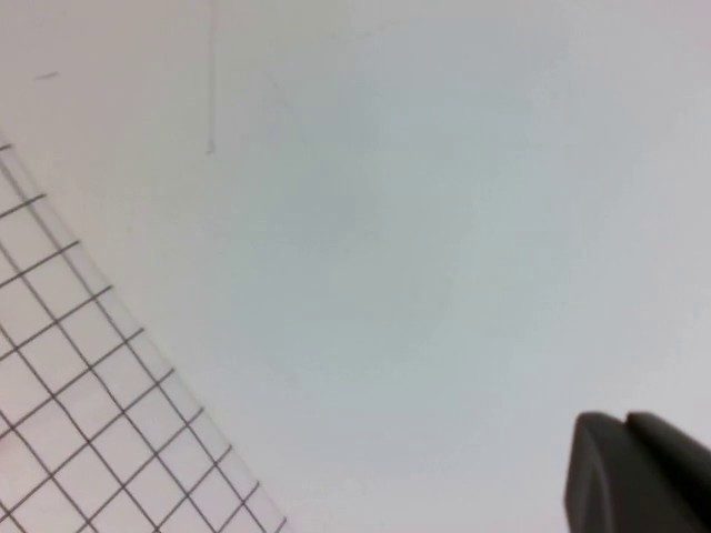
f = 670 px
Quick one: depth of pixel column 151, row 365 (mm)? 598
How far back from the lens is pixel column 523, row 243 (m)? 0.400
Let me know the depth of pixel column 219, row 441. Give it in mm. 624
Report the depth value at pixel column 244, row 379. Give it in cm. 57.0
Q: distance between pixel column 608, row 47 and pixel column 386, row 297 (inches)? 8.2
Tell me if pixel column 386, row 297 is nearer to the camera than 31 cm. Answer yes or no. no
